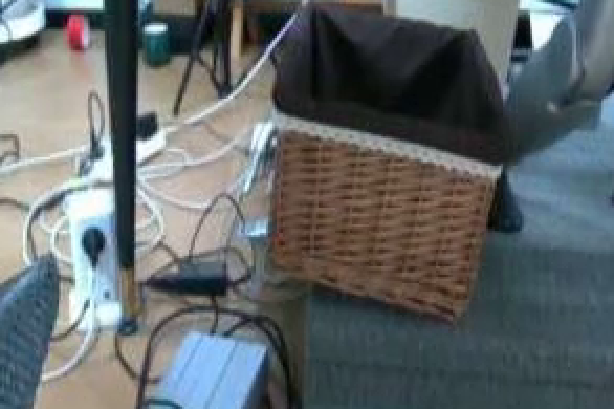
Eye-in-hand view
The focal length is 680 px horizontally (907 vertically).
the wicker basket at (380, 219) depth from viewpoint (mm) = 933
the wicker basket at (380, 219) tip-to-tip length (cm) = 28.7
